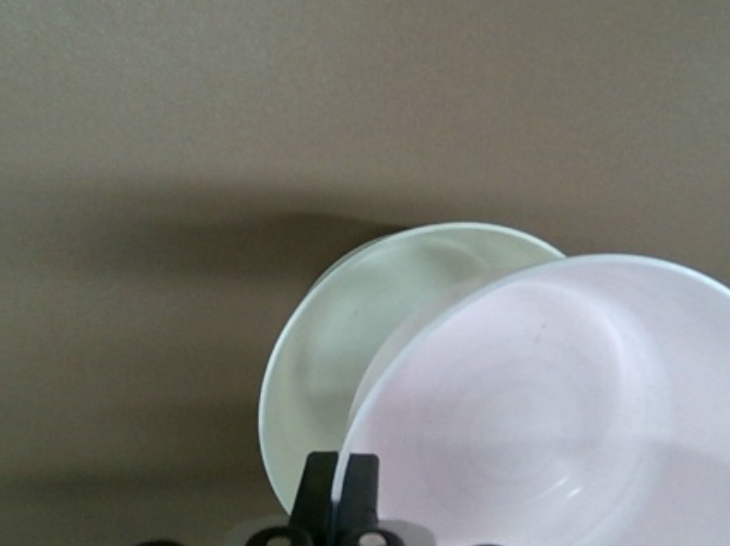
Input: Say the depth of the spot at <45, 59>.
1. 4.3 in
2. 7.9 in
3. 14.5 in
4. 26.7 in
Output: 2.
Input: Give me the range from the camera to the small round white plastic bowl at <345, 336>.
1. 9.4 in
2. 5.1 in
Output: 1.
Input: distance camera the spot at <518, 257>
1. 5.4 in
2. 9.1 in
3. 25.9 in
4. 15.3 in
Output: 2.
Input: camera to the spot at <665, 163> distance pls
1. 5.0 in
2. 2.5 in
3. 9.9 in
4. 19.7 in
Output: 3.
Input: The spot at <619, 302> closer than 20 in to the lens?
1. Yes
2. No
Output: 1.
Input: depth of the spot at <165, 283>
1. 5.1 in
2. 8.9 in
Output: 2.
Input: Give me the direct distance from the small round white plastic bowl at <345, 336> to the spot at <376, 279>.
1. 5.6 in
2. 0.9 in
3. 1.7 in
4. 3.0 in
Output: 2.
